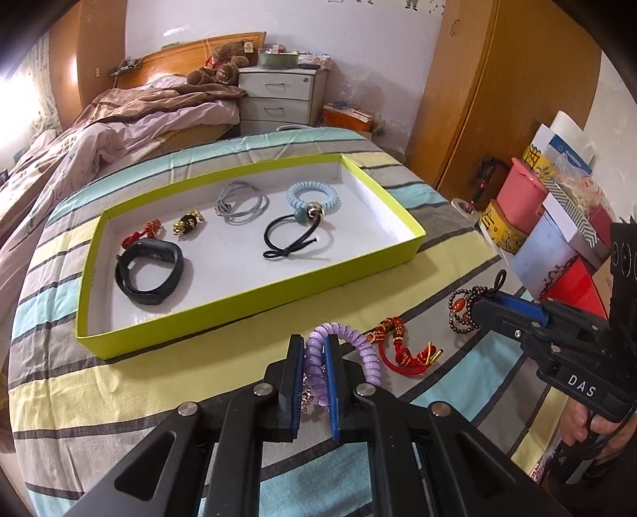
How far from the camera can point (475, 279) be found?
0.694 ft

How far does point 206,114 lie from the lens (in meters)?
0.792

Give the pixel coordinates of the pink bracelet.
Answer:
[305, 393]

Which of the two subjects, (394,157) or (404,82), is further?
(394,157)

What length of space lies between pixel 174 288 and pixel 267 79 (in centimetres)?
121.3

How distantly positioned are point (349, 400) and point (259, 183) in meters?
0.233

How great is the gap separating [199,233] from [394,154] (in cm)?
162.3

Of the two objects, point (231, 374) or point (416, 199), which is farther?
point (416, 199)

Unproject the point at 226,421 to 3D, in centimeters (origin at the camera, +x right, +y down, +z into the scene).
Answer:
(-2.7, 4.3, 6.2)

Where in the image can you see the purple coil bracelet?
[360, 351]

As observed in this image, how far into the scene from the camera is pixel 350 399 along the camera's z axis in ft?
0.249

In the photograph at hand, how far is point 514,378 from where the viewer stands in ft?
0.483

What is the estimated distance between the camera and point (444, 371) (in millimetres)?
151

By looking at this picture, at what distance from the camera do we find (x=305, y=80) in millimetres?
870

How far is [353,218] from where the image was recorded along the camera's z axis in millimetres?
238

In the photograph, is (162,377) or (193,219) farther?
(193,219)

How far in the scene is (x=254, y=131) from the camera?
44.14 inches

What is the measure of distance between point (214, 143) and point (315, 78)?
3.088 feet

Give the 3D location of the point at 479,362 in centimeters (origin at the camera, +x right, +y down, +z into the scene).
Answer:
(13.1, 6.8, 15.6)
